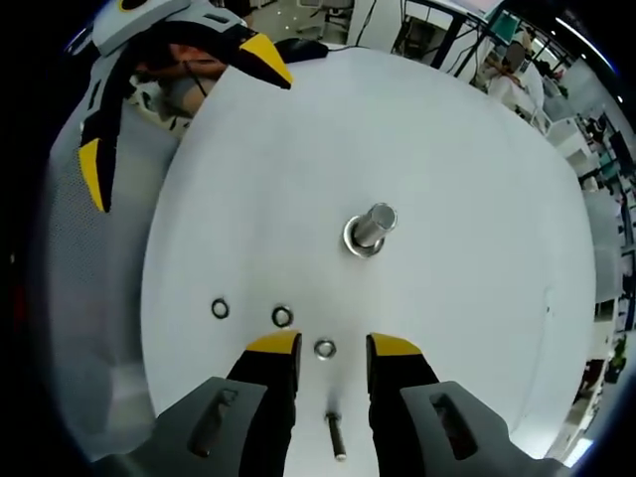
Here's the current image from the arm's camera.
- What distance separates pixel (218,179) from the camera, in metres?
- about 0.196 metres
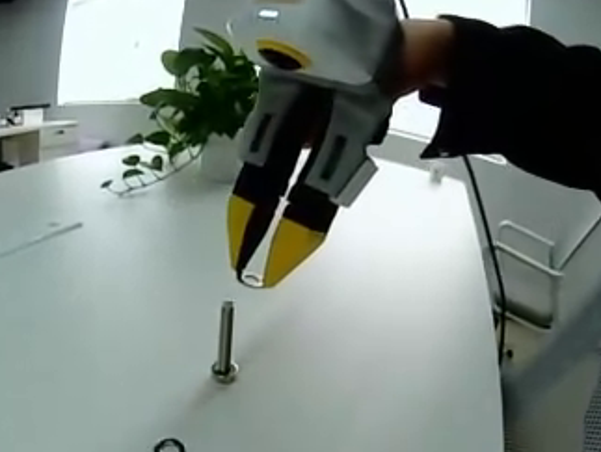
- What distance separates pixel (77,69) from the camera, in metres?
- about 3.450 metres
